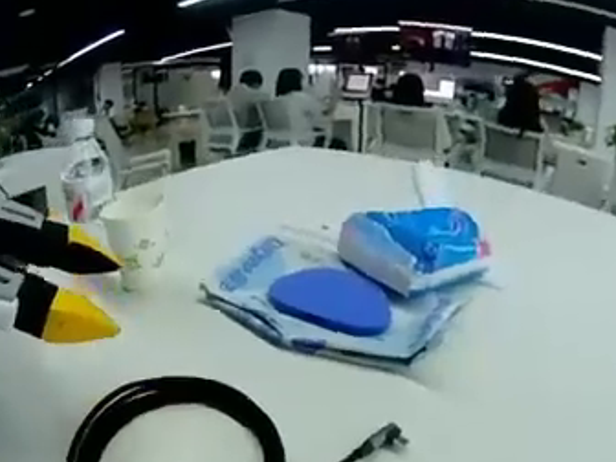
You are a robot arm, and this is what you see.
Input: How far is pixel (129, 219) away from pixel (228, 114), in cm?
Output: Roughly 353.6 cm.
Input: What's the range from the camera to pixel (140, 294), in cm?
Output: I'd estimate 36.6 cm.
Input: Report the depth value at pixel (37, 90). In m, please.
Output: Pixel (37, 90) sits about 4.358 m away.
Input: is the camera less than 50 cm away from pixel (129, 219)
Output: yes
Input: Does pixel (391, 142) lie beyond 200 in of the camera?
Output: no
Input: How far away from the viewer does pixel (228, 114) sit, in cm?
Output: Estimated at 363.0 cm.
